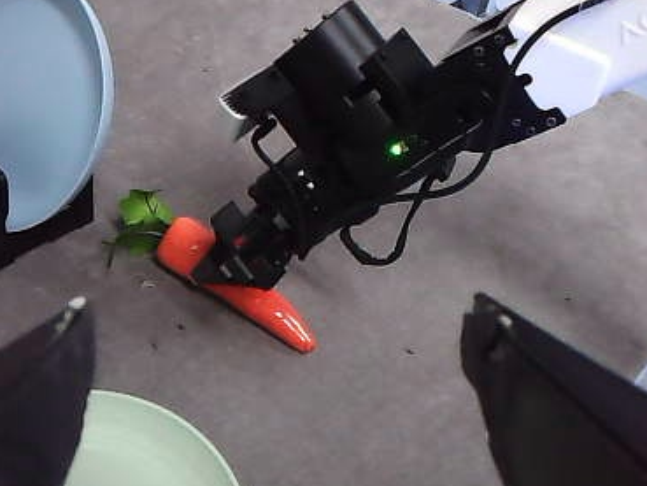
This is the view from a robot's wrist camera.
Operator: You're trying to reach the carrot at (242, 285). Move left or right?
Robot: left
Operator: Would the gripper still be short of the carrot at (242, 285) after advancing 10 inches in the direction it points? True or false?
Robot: true
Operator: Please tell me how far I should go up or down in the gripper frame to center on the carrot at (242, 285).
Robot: 8.2 inches down
